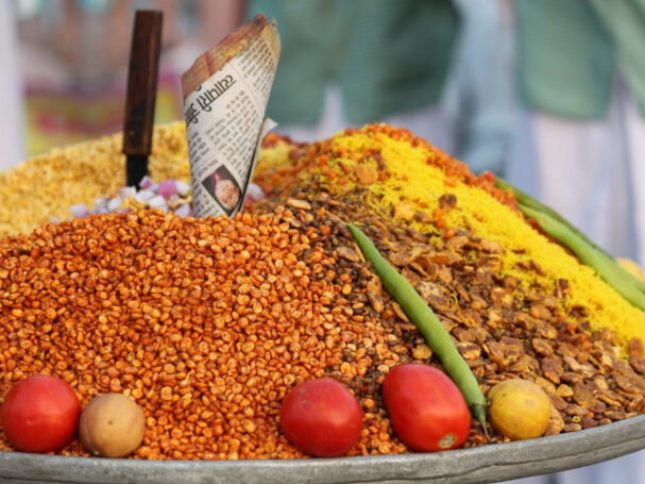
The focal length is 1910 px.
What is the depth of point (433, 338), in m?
1.304
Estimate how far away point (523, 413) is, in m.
1.247
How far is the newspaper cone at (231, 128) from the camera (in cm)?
136.4
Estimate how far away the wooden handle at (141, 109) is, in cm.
146.4
